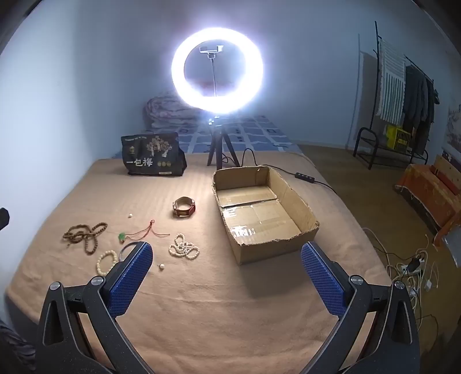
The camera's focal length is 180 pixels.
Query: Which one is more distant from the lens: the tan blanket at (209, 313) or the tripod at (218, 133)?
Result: the tripod
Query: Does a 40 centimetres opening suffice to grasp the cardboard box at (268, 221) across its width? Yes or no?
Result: yes
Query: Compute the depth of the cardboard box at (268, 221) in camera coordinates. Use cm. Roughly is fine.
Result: approx. 40 centimetres
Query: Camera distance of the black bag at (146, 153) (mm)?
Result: approx. 565 millimetres
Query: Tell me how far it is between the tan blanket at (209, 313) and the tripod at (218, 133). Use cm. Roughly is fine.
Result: approx. 48 centimetres
